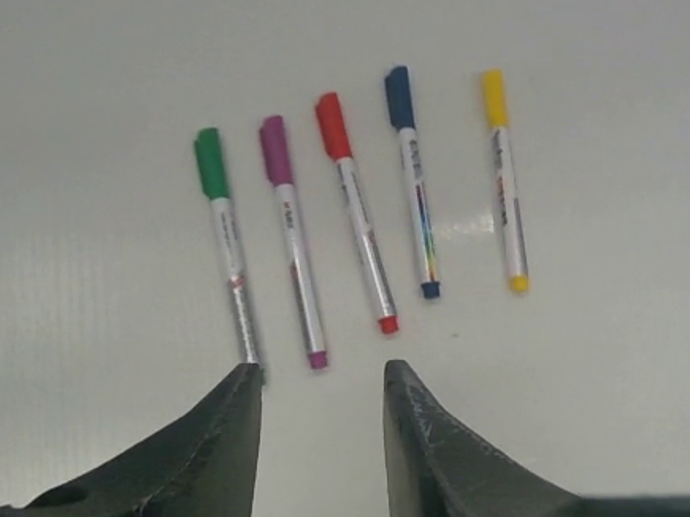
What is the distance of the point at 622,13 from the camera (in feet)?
1.38

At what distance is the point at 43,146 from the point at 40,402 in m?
0.13

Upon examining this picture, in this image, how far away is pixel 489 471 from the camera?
0.274 ft

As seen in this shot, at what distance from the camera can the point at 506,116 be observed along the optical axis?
14.88 inches

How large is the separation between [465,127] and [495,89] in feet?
0.11

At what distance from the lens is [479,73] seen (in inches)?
15.21

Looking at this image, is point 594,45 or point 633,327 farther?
point 594,45

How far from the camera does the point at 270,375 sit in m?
0.31

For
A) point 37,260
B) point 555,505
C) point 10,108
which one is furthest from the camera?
point 10,108

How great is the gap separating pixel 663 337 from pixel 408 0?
0.848 ft

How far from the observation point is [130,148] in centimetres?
33.4

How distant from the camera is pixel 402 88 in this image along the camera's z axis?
1.192ft

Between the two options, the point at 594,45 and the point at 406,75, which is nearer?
the point at 406,75

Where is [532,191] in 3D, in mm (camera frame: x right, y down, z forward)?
(112, -40, 367)

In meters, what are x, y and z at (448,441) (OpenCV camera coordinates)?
(0.016, 0.028, 0.095)

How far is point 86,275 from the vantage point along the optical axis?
0.31 m

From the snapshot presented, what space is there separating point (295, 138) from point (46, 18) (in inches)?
6.11

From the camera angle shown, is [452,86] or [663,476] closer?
[663,476]

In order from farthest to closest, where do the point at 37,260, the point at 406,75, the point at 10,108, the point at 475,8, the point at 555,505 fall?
the point at 475,8
the point at 406,75
the point at 10,108
the point at 37,260
the point at 555,505

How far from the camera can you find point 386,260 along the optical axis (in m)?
0.34

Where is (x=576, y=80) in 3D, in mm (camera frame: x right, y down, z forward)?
(150, -116, 397)

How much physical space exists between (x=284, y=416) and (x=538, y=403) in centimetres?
13.5

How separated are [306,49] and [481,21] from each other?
0.12 metres
